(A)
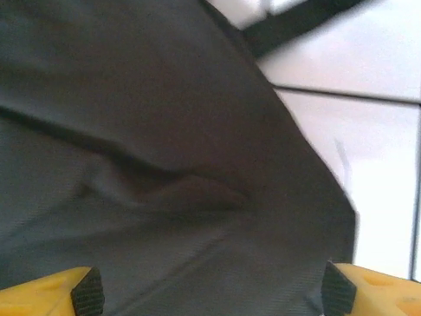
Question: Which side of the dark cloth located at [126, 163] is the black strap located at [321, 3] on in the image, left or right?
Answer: Right.

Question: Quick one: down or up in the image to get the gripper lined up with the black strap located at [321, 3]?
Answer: Up.

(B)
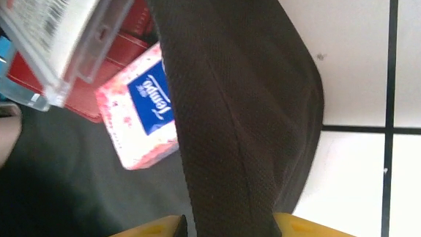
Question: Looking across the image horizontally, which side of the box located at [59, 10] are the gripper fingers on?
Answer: Right.

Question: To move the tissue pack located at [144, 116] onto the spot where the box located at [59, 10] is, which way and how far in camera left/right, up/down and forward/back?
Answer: Left: 41mm; up: 54mm; back: 8mm.

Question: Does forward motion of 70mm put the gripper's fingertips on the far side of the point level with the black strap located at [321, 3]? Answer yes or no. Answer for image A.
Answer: No.

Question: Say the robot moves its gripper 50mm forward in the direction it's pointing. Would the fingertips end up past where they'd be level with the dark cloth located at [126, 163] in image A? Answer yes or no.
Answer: No.

